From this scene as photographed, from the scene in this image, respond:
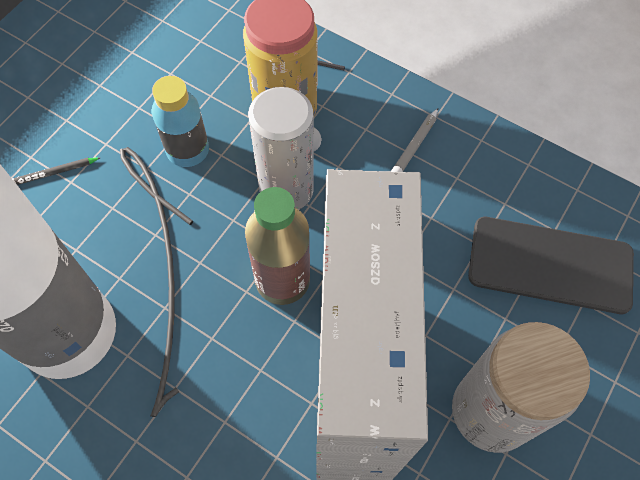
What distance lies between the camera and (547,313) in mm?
634

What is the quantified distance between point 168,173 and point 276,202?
219 millimetres

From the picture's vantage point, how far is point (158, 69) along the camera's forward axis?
0.75m

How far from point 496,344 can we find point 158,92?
1.187 feet

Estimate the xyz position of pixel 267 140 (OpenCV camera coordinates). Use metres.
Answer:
(-0.042, -0.080, 0.561)

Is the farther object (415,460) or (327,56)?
(327,56)

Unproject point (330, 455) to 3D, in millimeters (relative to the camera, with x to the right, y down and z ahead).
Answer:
(7, 137, 442)

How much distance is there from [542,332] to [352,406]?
0.17 metres

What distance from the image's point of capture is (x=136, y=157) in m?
0.70

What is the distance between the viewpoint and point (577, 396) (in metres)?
0.46

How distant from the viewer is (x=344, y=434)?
376mm

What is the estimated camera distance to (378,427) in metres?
0.38

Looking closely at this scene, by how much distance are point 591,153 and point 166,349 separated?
138.6 centimetres

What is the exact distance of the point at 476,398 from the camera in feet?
1.67

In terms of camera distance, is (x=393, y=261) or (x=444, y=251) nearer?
(x=393, y=261)

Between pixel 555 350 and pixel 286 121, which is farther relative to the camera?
pixel 286 121

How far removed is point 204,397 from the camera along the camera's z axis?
600 millimetres

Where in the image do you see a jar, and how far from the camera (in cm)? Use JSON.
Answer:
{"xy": [281, 47], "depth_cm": 59.8}
